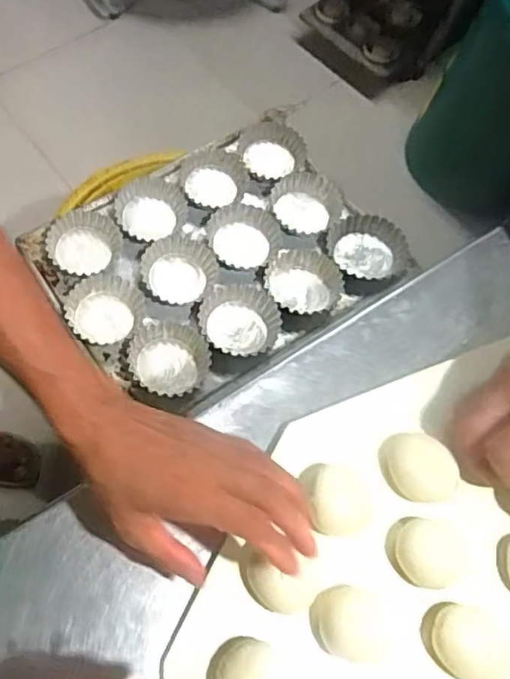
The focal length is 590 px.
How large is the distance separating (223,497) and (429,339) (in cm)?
26.4

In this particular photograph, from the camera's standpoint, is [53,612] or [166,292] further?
[166,292]

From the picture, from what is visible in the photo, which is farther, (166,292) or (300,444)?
(166,292)

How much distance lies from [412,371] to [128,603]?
0.972 ft

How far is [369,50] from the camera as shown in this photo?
5.394 feet

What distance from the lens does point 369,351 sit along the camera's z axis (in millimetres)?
550

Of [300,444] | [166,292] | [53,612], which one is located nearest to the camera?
[53,612]

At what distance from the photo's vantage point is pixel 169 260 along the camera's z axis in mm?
779

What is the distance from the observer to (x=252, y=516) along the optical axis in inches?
15.02

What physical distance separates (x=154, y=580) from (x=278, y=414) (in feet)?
0.534

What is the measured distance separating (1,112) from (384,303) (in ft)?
4.632

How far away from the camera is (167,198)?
0.799m

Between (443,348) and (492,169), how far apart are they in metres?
1.221

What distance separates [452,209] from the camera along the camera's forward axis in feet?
5.592

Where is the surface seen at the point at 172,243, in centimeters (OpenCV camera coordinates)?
(-12.4, -13.3, 77.6)

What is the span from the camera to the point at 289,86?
1.887m

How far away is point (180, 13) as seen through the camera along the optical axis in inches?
65.49

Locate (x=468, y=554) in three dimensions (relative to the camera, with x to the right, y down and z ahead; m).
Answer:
(0.139, 0.151, 0.483)

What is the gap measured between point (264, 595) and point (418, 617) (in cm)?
10.8

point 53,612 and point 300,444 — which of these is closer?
point 53,612

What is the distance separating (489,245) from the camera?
617mm

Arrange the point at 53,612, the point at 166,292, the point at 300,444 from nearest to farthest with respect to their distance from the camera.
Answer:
1. the point at 53,612
2. the point at 300,444
3. the point at 166,292

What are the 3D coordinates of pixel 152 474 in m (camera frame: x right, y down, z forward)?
(-0.072, 0.085, 0.377)
